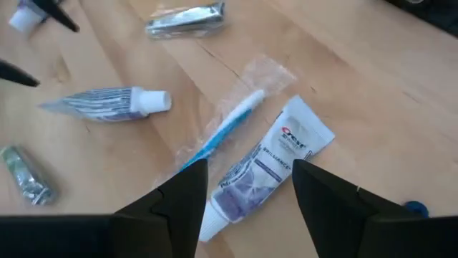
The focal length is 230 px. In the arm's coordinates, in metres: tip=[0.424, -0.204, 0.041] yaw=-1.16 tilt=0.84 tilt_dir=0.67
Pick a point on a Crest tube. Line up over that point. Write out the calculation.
Crest tube: at (268, 165)
Where the gripper would land: (260, 181)
Offset right in the picture ≈ 0.005 m
Offset up in the picture ≈ 0.010 m
Picture right, in the arm's axes = (cos(yaw), sin(yaw)) = (cos(-1.16), sin(-1.16)) = (0.399, -0.917)
Picture up, in the arm's axes = (-sin(yaw), cos(yaw)) = (0.917, 0.399)
Move = offset right × picture right + offset up × picture up = 0.005 × (0.399, -0.917) + 0.010 × (0.917, 0.399) = (0.011, -0.001) m
Target = tip + move = (0.424, -0.204) + (0.011, -0.001) = (0.435, -0.205) m
Length of the move = √(0.011² + (-0.001)²) = 0.011 m
Lined up already (within 0.02 m)? 0.011 < 0.02, so yes
